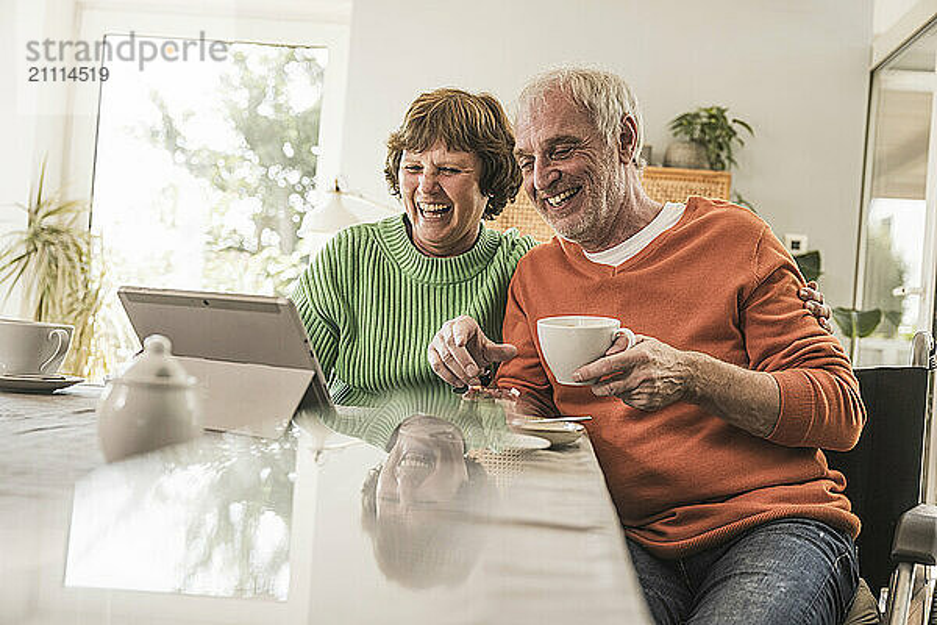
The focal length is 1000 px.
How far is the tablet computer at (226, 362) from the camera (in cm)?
120.0
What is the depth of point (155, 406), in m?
0.866
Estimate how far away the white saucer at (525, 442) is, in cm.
104.1
